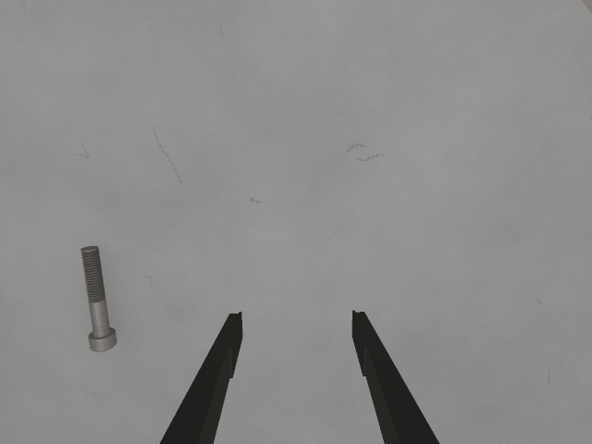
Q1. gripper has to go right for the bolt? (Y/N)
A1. N

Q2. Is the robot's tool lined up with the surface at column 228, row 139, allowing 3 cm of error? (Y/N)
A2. N

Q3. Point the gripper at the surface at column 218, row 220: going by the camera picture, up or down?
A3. up

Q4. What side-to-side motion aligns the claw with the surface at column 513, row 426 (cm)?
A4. right 9.1 cm

